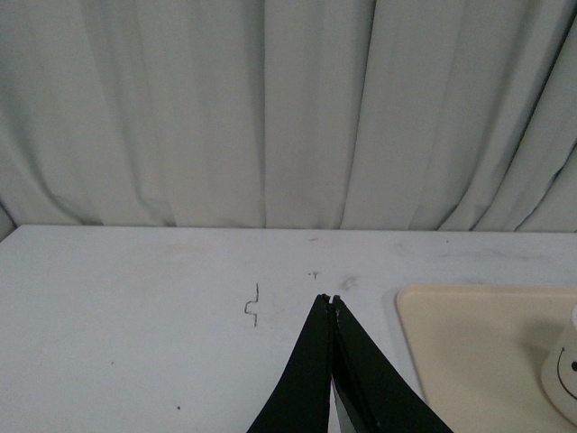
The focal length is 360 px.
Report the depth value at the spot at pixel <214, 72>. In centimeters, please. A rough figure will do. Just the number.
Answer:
42
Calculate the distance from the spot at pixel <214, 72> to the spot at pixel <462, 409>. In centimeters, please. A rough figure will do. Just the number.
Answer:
43
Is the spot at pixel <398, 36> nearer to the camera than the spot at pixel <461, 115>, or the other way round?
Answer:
spot at pixel <398, 36>
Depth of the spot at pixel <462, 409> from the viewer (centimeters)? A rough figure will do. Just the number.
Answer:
33
